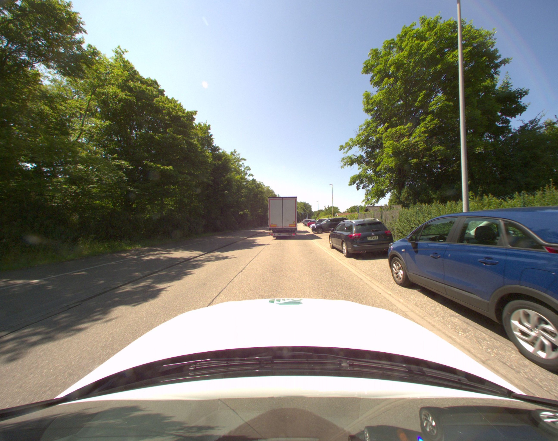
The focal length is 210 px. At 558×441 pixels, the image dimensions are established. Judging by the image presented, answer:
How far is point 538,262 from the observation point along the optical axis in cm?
208

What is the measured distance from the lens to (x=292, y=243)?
14551mm

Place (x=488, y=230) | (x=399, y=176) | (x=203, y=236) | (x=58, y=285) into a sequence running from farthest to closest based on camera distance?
1. (x=203, y=236)
2. (x=399, y=176)
3. (x=58, y=285)
4. (x=488, y=230)

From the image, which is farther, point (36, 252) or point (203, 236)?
point (203, 236)

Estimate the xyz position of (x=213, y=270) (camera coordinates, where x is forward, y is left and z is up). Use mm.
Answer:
(6930, 2323, -1670)

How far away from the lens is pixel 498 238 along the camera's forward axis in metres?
2.59

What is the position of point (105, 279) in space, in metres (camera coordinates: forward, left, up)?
(6.20, 5.27, -1.77)

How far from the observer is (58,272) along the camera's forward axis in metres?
6.88

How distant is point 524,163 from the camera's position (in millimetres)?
13293

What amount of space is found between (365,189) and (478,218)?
1791cm

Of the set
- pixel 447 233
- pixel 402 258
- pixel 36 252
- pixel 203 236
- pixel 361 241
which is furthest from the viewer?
pixel 203 236

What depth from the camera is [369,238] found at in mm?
7796

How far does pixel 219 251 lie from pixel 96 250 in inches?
240

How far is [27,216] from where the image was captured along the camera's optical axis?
9.85 meters

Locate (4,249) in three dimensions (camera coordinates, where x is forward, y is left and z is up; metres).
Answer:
(8.05, 10.71, -1.15)

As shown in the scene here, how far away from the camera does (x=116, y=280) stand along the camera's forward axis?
6.19m

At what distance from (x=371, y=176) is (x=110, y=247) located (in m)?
20.0

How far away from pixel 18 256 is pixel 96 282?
554cm

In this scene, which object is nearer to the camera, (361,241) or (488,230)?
(488,230)

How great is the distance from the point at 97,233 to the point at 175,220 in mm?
5551

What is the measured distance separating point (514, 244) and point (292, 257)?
6.99 m

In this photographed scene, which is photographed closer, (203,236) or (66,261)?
(66,261)

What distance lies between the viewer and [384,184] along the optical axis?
15697 mm
